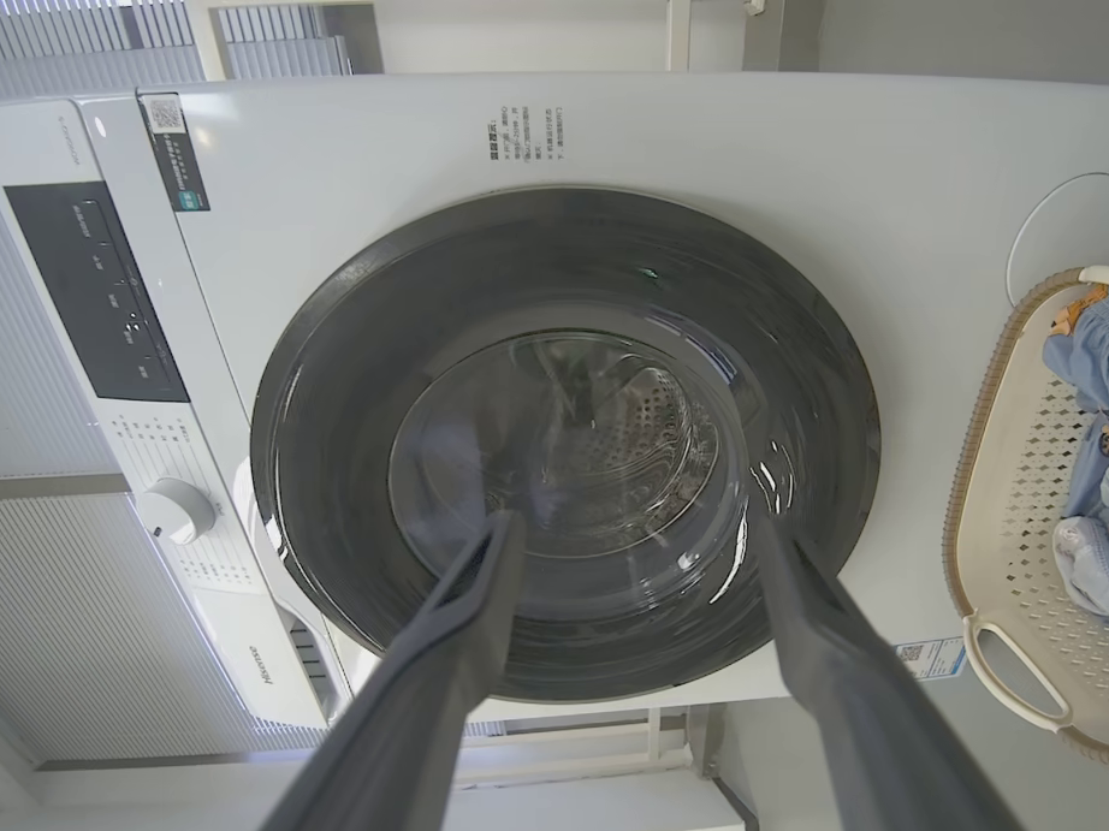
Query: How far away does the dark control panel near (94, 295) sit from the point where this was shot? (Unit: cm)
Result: 37.0 cm
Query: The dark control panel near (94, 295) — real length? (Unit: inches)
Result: 5.6 in
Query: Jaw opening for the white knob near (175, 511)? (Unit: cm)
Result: 5.2 cm
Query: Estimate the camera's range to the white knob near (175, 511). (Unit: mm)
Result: 446 mm
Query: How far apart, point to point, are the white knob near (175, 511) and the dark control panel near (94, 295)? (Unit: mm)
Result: 167 mm
